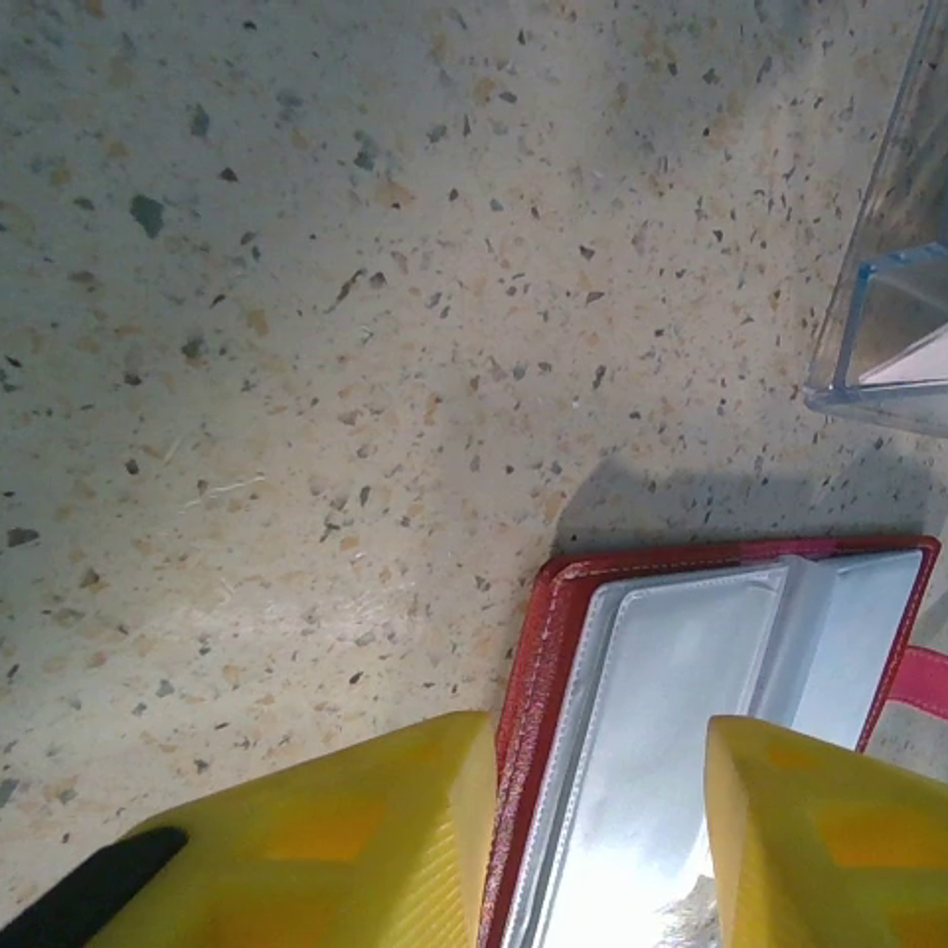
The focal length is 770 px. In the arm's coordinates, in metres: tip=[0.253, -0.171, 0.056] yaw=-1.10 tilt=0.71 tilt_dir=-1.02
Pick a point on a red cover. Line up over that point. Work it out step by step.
Red cover: at (569, 581)
Going straight down, the gripper lands at: (413, 593)
Gap right in the image ≈ 0.025 m
Gap up in the image ≈ -0.005 m
Image right, in the arm's axes = (cos(yaw), sin(yaw)) = (cos(-1.10), sin(-1.10)) = (0.454, -0.891)
Image up, in the arm's axes = (-sin(yaw), cos(yaw)) = (0.891, 0.454)
Move = gap right × image right + gap up × image up = 0.025 × (0.454, -0.891) + (-0.005) × (0.891, 0.454) = (0.007, -0.025) m
Target = tip + move = (0.253, -0.171) + (0.007, -0.025) = (0.260, -0.196) m
Length of the move = √(0.007² + (-0.025)²) = 0.026 m
Lined up before the move (within 0.02 m)? 0.026 ≥ 0.02, so no
